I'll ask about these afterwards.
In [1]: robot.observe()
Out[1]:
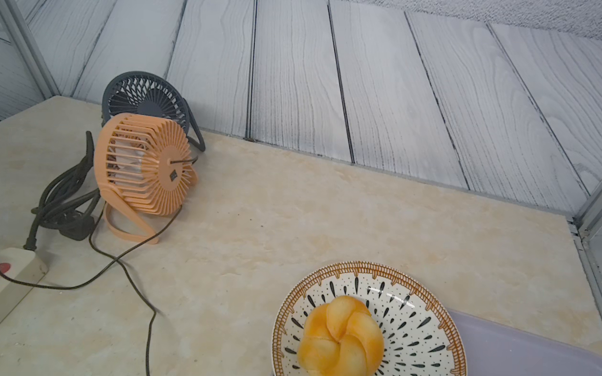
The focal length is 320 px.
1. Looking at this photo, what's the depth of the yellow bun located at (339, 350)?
It's 301 mm away.
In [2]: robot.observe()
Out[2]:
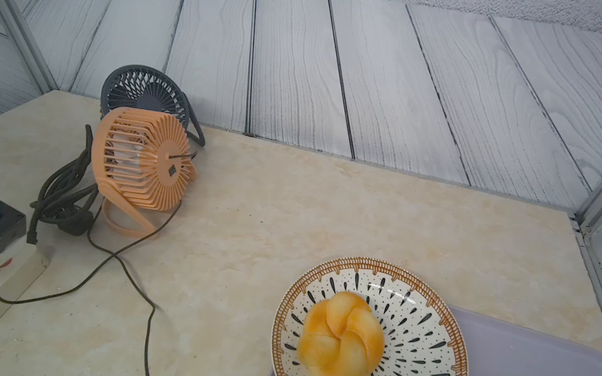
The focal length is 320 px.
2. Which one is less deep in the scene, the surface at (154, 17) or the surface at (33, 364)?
the surface at (33, 364)
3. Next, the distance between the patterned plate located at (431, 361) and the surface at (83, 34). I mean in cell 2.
roughly 850 mm
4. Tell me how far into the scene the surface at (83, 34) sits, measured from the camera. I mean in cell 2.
It's about 729 mm away.
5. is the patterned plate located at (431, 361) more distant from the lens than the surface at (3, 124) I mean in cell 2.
no
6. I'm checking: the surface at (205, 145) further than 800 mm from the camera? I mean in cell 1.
no
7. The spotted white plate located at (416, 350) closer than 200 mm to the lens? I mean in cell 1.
no
